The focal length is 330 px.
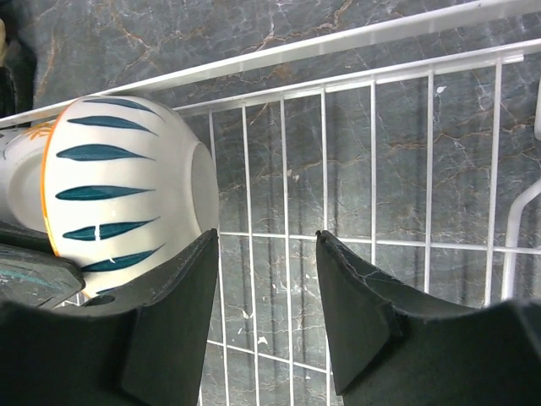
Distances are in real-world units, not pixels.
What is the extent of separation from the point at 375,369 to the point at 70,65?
0.419 metres

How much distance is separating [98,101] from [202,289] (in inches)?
3.96

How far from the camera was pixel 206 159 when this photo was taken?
0.576 ft

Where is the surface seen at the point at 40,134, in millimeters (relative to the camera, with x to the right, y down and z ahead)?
(-142, -43, 201)

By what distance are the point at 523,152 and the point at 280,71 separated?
0.523ft

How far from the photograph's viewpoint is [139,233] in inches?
5.28

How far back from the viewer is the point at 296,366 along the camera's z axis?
0.266 metres

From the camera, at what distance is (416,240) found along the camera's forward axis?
0.209 metres

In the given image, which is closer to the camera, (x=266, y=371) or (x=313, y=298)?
(x=313, y=298)

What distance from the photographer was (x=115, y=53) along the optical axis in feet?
1.050

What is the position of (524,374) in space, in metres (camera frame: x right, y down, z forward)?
(0.026, 0.017, 0.033)

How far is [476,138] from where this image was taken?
0.611 ft

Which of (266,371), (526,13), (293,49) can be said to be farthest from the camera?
(266,371)

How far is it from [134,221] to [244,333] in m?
0.190

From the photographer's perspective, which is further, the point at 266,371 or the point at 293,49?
the point at 266,371

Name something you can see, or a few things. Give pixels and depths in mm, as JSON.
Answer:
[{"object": "striped bowl", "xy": [127, 194], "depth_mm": 131}]

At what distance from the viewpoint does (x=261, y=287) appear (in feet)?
0.891

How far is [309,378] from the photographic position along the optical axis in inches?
10.27
